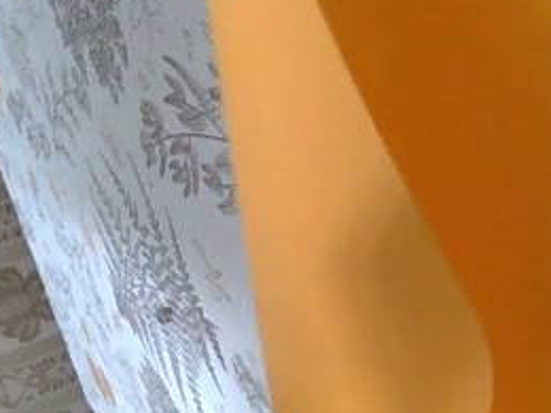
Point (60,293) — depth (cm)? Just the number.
61.1
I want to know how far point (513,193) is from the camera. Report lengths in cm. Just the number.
7.8
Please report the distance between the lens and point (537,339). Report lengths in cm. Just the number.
8.2
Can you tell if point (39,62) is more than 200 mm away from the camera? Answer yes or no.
Yes.
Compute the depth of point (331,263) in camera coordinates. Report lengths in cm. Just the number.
8.9
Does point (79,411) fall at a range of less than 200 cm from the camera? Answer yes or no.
Yes.
